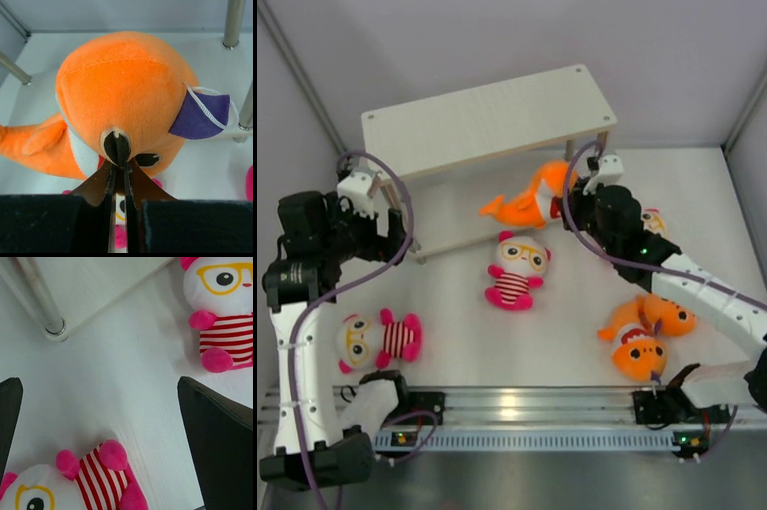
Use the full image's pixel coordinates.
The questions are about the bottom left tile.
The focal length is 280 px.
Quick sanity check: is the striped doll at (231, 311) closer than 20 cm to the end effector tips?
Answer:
Nope.
